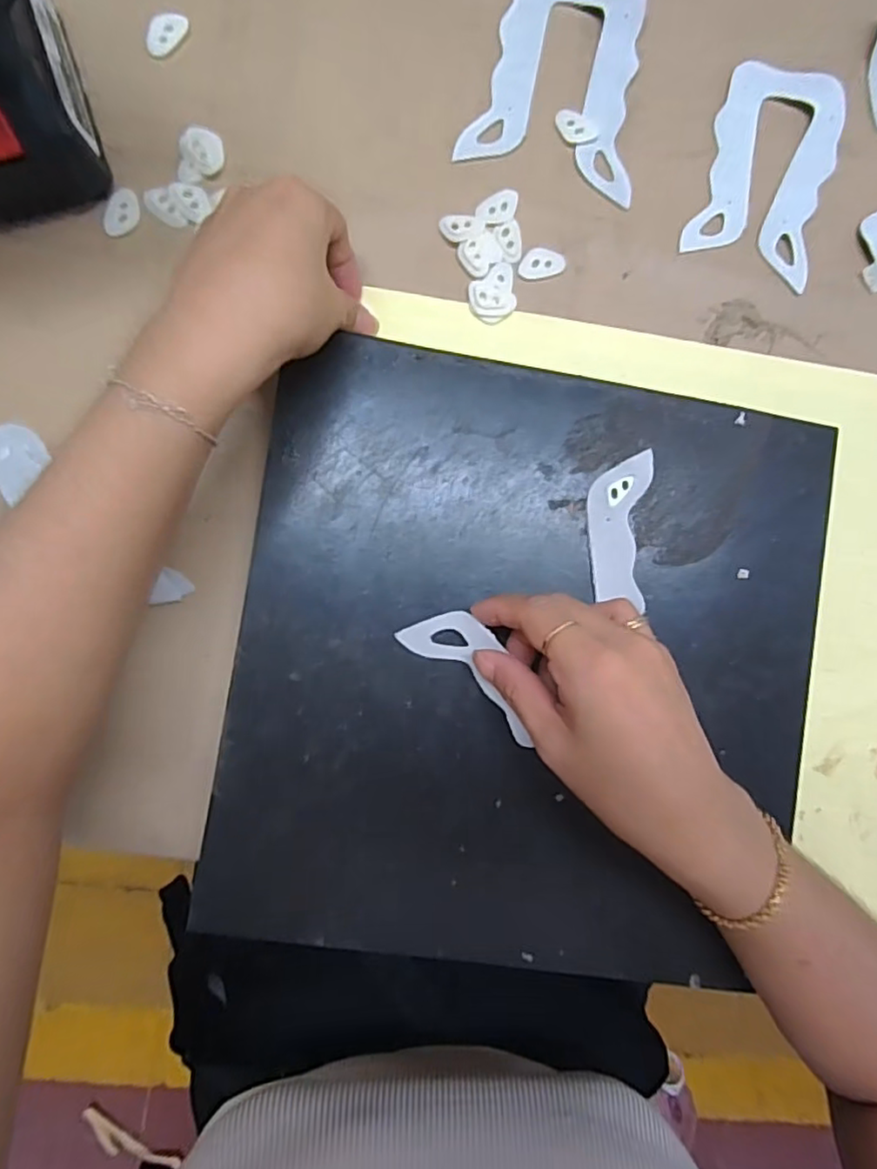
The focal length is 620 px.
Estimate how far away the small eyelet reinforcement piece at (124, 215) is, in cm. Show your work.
Endpoints: (121, 187), (121, 237)
Real size ≈ 2.7 cm
Apparent size = 237 - 187 = 50 px
Depth = focal length * real size / apparent size = 620 * 2.7 / 50 = 33.5 cm
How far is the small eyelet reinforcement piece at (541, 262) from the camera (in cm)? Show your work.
Endpoints: (518, 265), (566, 265)
Real size ≈ 2.7 cm
Apparent size = 566 - 518 = 48 px
Depth = focal length * real size / apparent size = 620 * 2.7 / 48 = 34.9 cm
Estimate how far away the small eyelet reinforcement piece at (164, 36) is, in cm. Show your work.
Endpoints: (167, 12), (167, 58)
Real size ≈ 2.5 cm
Apparent size = 58 - 12 = 46 px
Depth = focal length * real size / apparent size = 620 * 2.5 / 46 = 33.7 cm
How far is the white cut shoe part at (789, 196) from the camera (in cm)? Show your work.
Endpoints: (829, 75), (773, 269)
Real size ≈ 11.8 cm
Apparent size = sqrt((829 - 773)^2 + (269 - 75)^2) = 202 px
Depth = focal length * real size / apparent size = 620 * 11.8 / 202 = 36.2 cm
